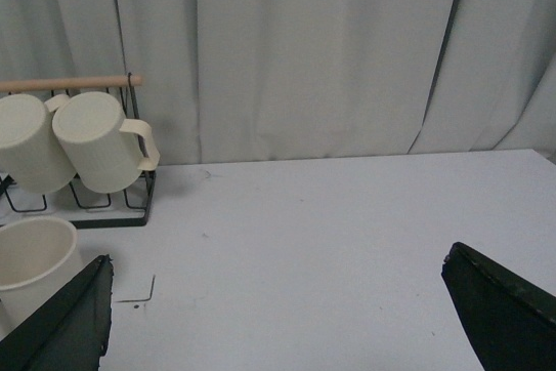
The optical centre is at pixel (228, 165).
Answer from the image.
Give three numbers, x, y, z, in meters: the position of the white mug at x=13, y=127 relative to the camera, with axes x right, y down, z forward.
-0.223, -0.040, 0.421
Give me the signed offset of the cup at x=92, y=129 from the camera along each of the axes x right, y down, z forward, in meters.
-0.141, -0.038, 0.422
